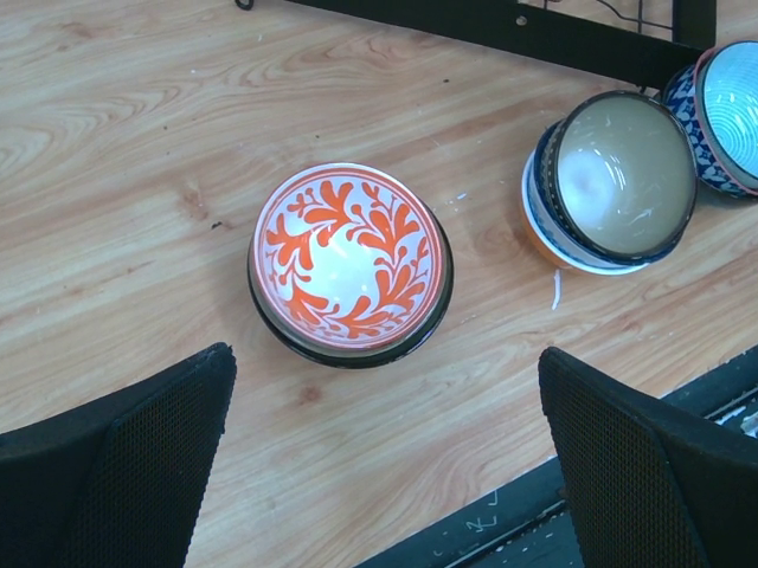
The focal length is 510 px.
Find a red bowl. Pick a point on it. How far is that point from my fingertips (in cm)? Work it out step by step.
Where the fingertips would meet: pixel (384, 353), depth ≈ 14.9 cm
Red bowl: pixel (349, 264), depth ≈ 34.8 cm
Forward = object depth - fingertip depth = 34.8 - 14.9 = 19.9 cm
Right of the fingertips ≈ -2.4 cm
Down from the fingertips ≈ -3.5 cm
Straight-line distance = sqrt(forward^2 + right^2 + down^2) = sqrt(19.9^2 + (-2.4)^2 + (-3.5)^2) = 20.3 cm
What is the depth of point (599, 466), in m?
0.105
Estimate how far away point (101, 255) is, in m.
0.368
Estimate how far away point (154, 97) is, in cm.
40.6
